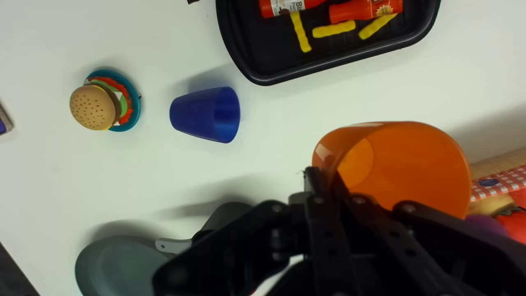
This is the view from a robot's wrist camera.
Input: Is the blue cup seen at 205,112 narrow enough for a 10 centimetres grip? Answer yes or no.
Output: yes
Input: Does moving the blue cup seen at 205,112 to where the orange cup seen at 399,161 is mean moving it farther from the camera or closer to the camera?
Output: closer
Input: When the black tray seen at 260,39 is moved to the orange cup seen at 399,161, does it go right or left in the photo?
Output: right
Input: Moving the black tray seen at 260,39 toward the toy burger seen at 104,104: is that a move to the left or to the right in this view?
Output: left
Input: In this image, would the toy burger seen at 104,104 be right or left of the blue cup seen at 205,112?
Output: left
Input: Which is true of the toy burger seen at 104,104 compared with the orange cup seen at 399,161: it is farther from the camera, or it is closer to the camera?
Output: farther
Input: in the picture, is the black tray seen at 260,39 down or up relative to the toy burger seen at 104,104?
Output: up
